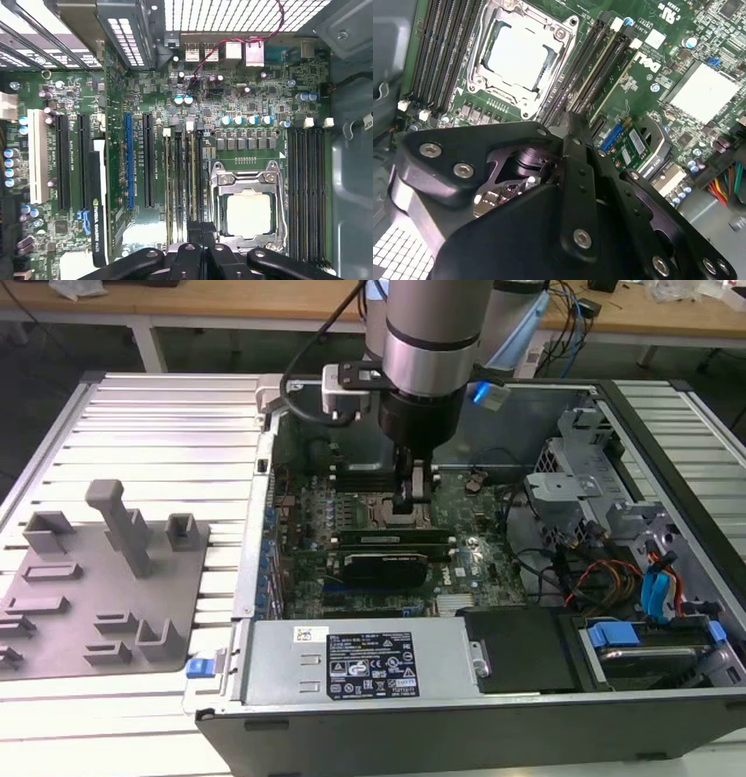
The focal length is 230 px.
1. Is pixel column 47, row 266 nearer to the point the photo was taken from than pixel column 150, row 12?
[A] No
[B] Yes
[A] No
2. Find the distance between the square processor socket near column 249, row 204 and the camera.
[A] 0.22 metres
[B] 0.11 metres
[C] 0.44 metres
[A] 0.22 metres
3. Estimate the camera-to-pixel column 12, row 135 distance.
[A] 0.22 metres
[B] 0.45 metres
[A] 0.22 metres
